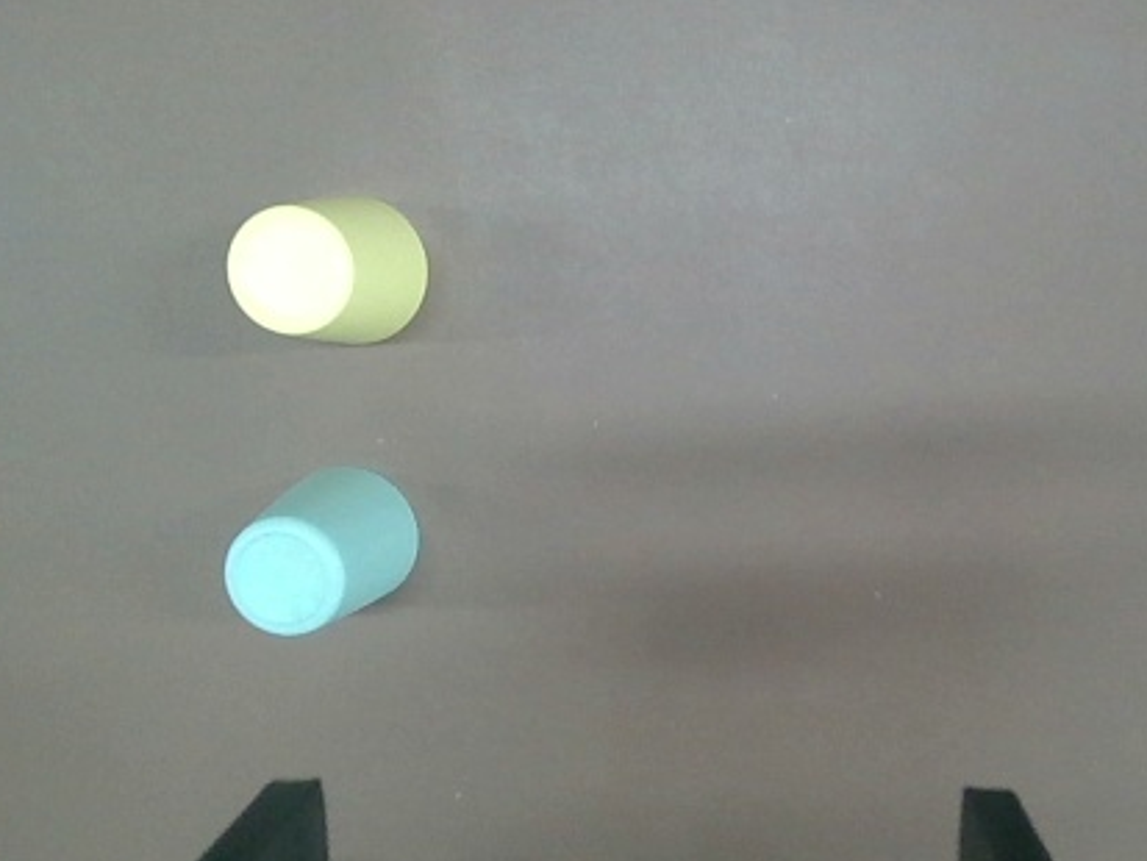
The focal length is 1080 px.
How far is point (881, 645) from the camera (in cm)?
57.4
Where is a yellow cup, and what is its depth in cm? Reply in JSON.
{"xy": [334, 270], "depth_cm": 47.2}
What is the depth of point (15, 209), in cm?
55.4
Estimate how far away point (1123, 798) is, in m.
0.583
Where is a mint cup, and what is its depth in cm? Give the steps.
Location: (340, 540)
Edge pixels: (231, 601), (407, 501)
Span in pixels = √((407 - 231)² + (601 - 501)²) = 202 px
True span ≈ 10.1 cm
Distance from the camera = focal length × true span / span in pixels = 1080 × 10.1 / 202 = 54.0 cm
